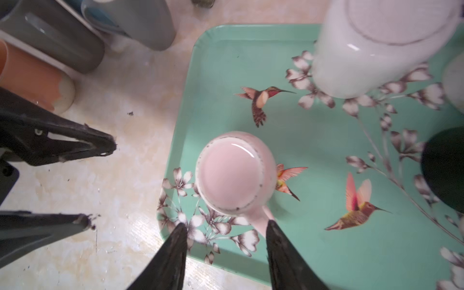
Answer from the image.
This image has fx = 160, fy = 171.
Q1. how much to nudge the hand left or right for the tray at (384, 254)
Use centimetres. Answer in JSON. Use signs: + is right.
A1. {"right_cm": 17.0}

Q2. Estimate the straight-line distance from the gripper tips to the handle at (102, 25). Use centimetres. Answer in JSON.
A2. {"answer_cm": 31.7}

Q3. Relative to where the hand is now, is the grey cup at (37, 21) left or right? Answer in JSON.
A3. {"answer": "left"}

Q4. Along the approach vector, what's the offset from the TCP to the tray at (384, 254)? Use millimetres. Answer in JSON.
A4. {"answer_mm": 39}

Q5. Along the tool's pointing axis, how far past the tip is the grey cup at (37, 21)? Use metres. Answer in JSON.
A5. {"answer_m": 0.199}

